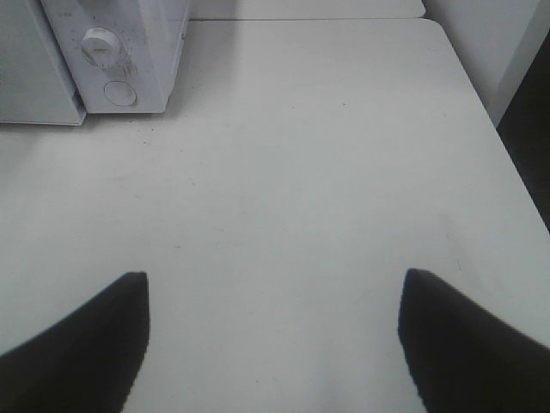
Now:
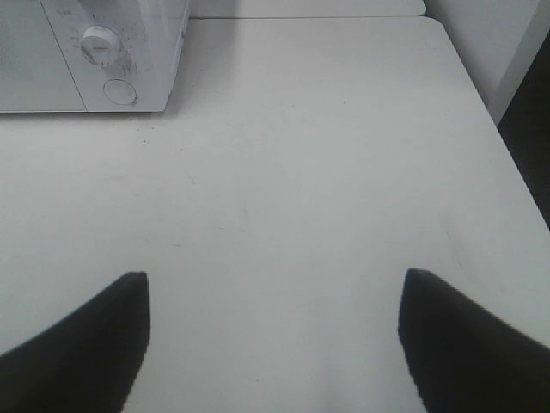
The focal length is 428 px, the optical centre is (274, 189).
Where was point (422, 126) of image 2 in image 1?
[421, 128]
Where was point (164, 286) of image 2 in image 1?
[164, 286]
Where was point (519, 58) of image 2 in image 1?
[518, 60]
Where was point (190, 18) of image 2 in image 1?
[190, 20]
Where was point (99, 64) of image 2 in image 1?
[99, 65]
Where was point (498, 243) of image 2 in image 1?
[497, 243]
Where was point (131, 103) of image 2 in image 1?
[131, 105]
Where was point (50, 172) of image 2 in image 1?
[50, 173]
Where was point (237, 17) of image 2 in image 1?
[237, 19]
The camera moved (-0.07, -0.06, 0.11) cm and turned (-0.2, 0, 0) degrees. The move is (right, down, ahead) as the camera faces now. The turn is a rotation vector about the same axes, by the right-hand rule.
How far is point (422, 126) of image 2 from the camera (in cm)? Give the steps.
In image 1: (421, 128)
Lens distortion: small
Without the rotation = (421, 128) rotated by (0.2, 0, 0) degrees = (421, 126)
Disparity in x = 421 - 422 = -1 px, too small to triangulate
Depth by eye ≈ 52.3 cm
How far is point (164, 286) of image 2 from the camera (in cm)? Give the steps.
In image 1: (164, 286)
Lens distortion: small
Without the rotation = (164, 286) rotated by (0.2, 0, 0) degrees = (164, 284)
Disparity in y = 284 - 286 = -2 px, too small to triangulate
Depth by eye ≈ 38.6 cm
